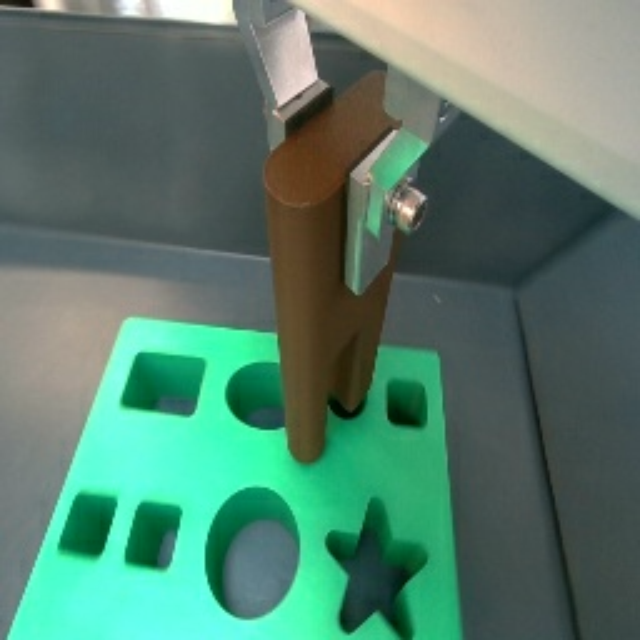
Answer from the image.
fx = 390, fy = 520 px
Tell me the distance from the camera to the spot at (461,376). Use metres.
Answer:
0.329
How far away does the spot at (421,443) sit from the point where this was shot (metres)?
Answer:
0.248
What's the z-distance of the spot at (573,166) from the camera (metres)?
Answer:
0.065
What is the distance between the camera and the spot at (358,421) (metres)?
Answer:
0.255
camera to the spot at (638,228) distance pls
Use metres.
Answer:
0.290
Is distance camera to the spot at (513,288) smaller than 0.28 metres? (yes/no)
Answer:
No.
